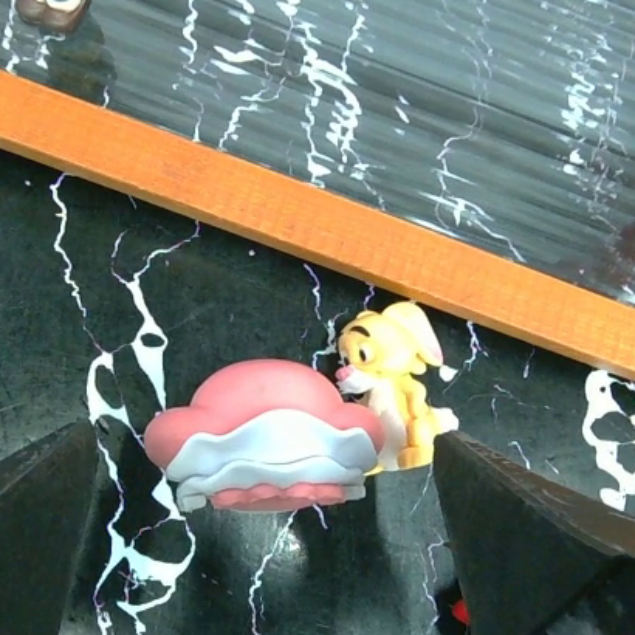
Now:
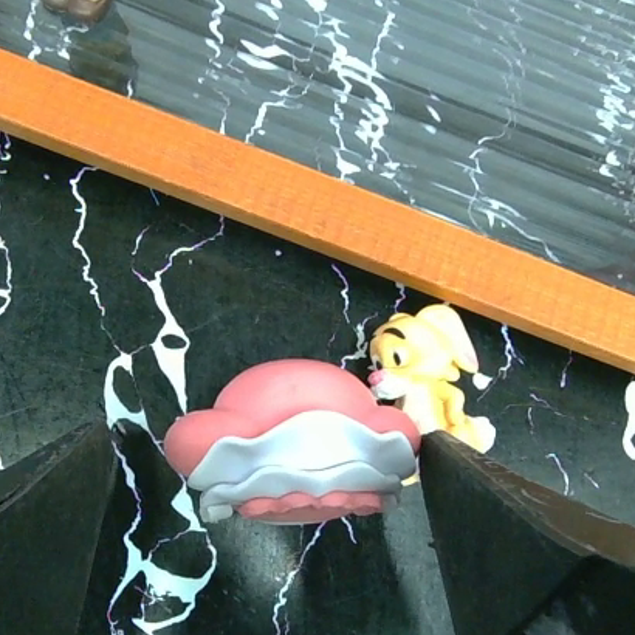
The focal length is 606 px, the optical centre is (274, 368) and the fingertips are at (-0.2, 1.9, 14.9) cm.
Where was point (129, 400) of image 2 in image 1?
[110, 397]
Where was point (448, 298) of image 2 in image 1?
[413, 296]
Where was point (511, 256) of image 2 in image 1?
[473, 255]
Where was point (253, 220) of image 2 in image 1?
[225, 224]
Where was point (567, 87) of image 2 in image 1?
[532, 87]
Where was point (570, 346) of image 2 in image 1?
[529, 340]
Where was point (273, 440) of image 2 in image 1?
[241, 436]
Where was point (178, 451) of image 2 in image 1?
[156, 446]
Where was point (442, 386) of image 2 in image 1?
[405, 380]
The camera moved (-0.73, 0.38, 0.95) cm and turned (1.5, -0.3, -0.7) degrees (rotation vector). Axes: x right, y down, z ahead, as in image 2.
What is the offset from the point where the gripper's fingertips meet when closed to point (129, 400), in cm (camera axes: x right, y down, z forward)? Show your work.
In image 1: (110, 397)
Lens distortion: small
Corrected for the turn = (110, 397) rotated by (-1.5, 0.3, 0.7) degrees = (113, 411)
Shift in x = 113 − 129 = -16 px
Pixels from centre = 113 − 274 = -161 px
Depth = (focal length × move right − pixels from centre × move ahead) / shift = (606 × (-0.73) − (-161) × 0.95) / (-16) = (-442.38 − (-152.95)) / (-16) = -289.43 / (-16) = 18.1 cm
Right of the camera = (x − centre x) × depth / focal length = (129 − 274) × 18.1 / 606 = -4.3 cm
Down from the camera = (y − centre y) × depth / focal length = (400 − 368) × 18.1 / 606 = 1.0 cm
Offset = (right, down, depth) − fingertips = (-4.3, 1.0, 18.1) − (-0.2, 1.9, 14.9) = (-4.1, -0.9, 3.2) cm
Is that point where the fingertips would close? no
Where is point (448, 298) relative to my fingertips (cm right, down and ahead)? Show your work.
In image 1: (413, 296)
Lens distortion: small
Corrected for the turn = (413, 296) rotated by (-1.5, 0.3, 0.7) degrees = (417, 314)
Shift in x = 417 − 448 = -31 px
Pixels from centre = 417 − 274 = 143 px
Depth = (focal length × move right − pixels from centre × move ahead) / shift = (606 × (-0.73) − 143 × 0.95) / (-31) = (-442.38 − 135.85) / (-31) = -578.23 / (-31) = 18.7 cm
Right of the camera = (x − centre x) × depth / focal length = (448 − 274) × 18.7 / 606 = 5.4 cm
Down from the camera = (y − centre y) × depth / focal length = (298 − 368) × 18.7 / 606 = -2.2 cm
Offset = (right, down, depth) − fingertips = (5.4, -2.2, 18.7) − (-0.2, 1.9, 14.9) = (5.6, -4.1, 3.8) cm
Is that point where the fingertips would close? no
